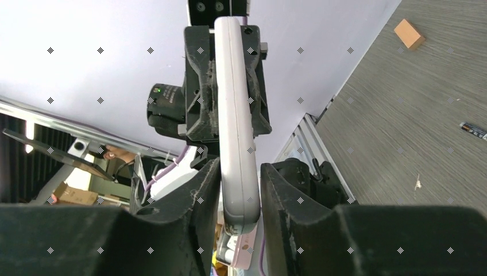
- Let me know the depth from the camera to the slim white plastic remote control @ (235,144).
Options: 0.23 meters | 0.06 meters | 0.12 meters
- 0.12 meters
